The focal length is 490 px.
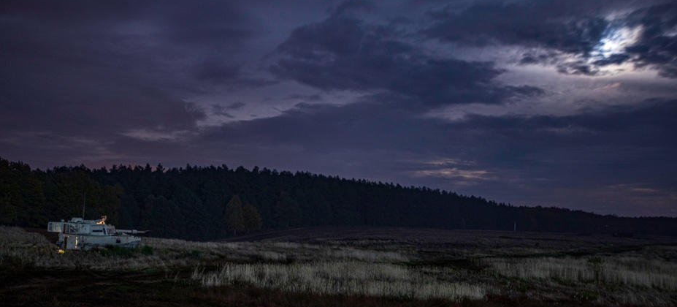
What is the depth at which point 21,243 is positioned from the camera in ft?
125

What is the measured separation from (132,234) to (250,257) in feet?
44.5

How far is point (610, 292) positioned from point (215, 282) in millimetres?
19405

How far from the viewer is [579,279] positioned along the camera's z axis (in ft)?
98.6

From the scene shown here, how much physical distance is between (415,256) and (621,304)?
27.5m

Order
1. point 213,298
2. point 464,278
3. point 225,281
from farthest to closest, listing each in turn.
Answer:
point 464,278
point 225,281
point 213,298

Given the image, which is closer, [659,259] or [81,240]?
[81,240]

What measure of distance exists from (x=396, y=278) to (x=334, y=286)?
16.8 ft

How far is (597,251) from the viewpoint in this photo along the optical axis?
207 feet

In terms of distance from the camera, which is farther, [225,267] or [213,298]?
[225,267]

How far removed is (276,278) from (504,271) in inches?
657

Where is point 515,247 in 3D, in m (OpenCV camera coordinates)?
(24.12, 12.83, 66.83)

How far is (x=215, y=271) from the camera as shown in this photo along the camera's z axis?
26279 millimetres

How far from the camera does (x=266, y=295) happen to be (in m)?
19.6

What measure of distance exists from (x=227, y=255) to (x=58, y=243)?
41.7 ft

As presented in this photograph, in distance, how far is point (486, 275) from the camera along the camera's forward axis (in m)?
30.5

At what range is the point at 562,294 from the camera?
23.3m

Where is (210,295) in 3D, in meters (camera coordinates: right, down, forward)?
(-4.92, 5.48, 18.95)

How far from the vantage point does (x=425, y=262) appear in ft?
135

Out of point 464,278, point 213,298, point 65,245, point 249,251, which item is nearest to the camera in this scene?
point 213,298

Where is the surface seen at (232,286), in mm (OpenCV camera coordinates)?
(-4623, 5828, 21469)

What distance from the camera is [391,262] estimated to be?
39.9 metres
